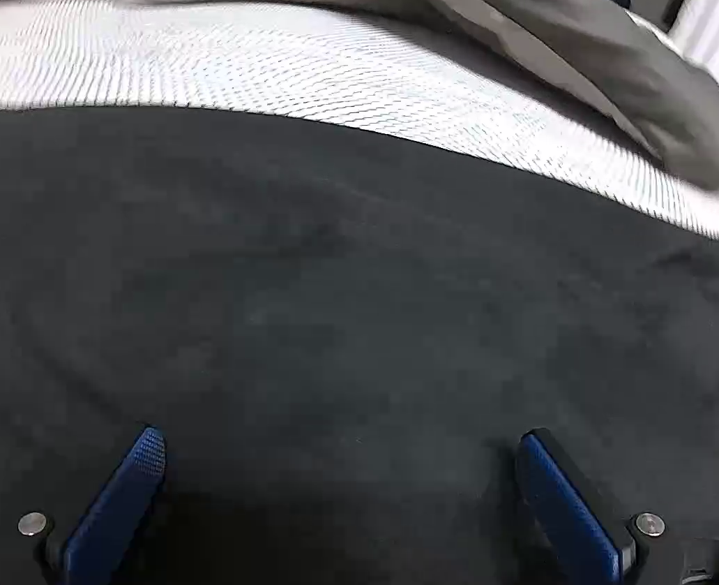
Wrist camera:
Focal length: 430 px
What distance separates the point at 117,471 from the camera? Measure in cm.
About 8.3cm
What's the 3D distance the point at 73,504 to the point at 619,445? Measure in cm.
About 16.3cm
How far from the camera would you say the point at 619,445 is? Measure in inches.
About 4.8in
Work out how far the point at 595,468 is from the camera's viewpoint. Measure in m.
About 0.116m
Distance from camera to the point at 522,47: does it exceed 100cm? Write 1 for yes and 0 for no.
0
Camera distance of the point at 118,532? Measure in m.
About 0.073m
